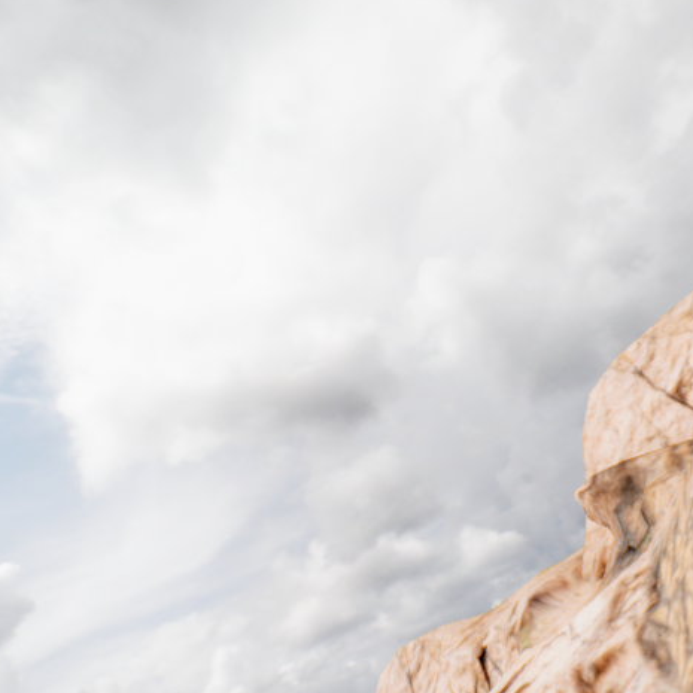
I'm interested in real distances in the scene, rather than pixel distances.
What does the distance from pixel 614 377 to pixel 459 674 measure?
28.4 metres

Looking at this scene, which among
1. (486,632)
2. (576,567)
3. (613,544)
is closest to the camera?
(613,544)

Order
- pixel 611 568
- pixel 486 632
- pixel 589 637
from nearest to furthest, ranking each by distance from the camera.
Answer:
pixel 589 637, pixel 611 568, pixel 486 632

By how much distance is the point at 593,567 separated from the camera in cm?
3425

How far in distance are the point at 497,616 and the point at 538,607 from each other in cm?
1143

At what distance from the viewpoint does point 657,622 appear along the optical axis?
13996 mm

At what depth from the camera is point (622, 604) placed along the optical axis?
15.9 m

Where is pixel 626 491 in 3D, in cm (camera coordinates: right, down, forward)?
(1984, 1009, 3204)

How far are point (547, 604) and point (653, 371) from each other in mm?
19320

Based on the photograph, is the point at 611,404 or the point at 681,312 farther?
the point at 611,404

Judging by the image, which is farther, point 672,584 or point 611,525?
point 611,525

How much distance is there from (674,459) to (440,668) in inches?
1276

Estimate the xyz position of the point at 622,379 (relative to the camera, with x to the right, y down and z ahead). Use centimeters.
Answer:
(2375, 275, 3860)

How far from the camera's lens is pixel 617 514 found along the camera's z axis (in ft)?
104

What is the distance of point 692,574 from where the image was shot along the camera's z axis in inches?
501

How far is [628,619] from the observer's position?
1513 cm

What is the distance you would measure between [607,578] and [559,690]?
18.6m

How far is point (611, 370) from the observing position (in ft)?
133

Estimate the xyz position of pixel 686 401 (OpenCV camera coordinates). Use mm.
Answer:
(24211, 3873, 31625)

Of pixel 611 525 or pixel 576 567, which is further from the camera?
pixel 576 567

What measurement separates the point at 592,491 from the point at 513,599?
17.6m

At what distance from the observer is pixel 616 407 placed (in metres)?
37.8

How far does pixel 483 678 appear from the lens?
3816 cm
